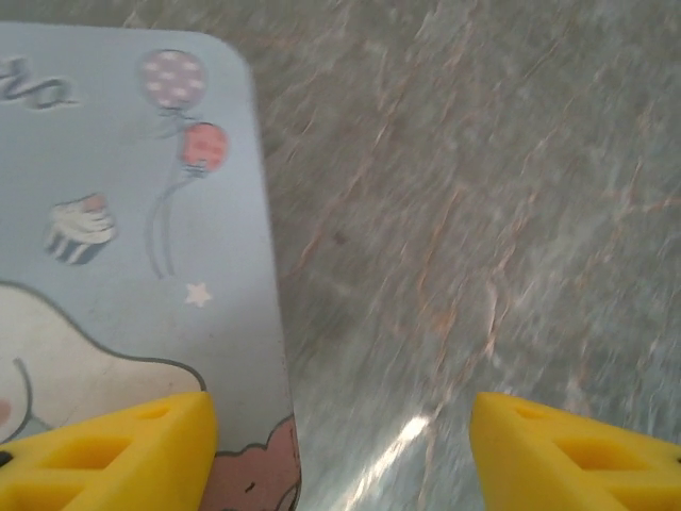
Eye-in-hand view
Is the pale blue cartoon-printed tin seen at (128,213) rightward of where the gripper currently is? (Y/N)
N
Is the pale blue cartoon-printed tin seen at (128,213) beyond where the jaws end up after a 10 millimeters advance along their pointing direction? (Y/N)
Y
